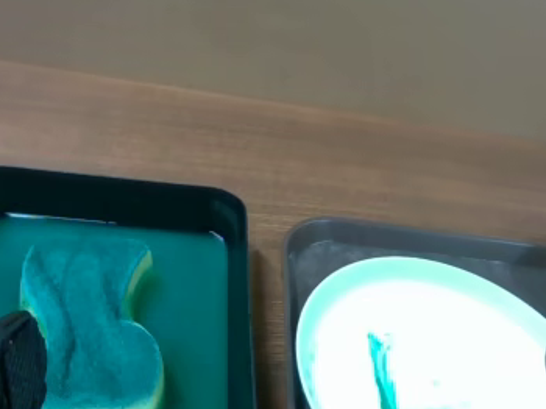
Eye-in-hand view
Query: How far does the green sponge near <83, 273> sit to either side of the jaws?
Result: Should be 118 millimetres to the left.
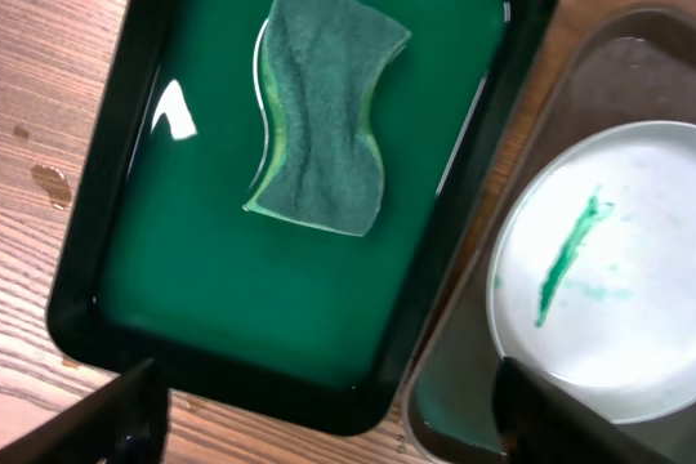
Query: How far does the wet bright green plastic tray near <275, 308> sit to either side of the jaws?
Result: Should be 34 millimetres to the left.
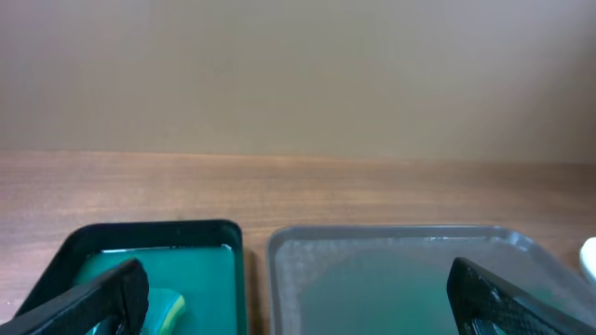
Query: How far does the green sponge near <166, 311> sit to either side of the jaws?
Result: Should be 118 millimetres to the left.
